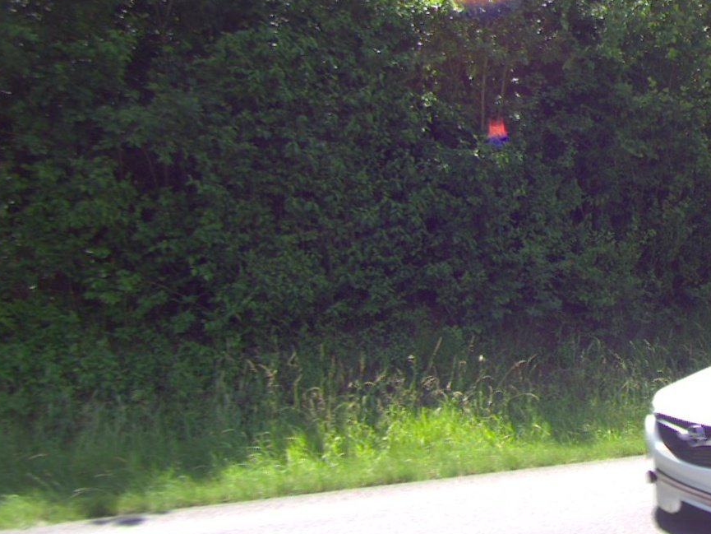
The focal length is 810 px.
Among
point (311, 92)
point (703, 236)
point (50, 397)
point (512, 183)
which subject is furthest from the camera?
point (703, 236)

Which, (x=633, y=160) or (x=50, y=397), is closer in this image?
(x=50, y=397)

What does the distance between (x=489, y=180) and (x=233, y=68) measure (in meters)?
3.75

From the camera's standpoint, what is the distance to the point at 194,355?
9963 millimetres

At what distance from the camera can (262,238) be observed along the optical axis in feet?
34.9

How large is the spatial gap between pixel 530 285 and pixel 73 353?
6.12m

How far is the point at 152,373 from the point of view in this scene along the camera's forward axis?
9.55 metres

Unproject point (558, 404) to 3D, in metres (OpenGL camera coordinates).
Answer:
(2.22, -1.46, -8.64)

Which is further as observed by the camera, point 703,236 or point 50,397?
point 703,236

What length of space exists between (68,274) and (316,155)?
3.17 meters

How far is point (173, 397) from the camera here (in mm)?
9302

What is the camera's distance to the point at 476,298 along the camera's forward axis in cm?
1197

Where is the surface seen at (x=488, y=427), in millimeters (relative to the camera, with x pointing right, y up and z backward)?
(1294, -1503, -7775)

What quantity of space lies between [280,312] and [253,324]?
2.01ft

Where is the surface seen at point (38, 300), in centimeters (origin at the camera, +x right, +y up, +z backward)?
(-356, -38, -1018)

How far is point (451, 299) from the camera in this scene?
1144 centimetres

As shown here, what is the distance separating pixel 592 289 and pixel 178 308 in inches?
237

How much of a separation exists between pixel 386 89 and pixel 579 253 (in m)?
3.75

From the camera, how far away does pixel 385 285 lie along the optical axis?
1129cm

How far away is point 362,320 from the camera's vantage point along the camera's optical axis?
1131 centimetres

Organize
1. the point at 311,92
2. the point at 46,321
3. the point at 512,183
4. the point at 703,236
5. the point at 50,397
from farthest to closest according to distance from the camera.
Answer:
the point at 703,236
the point at 512,183
the point at 311,92
the point at 46,321
the point at 50,397

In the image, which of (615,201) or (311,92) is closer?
(311,92)

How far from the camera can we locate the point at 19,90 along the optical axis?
10.9 metres
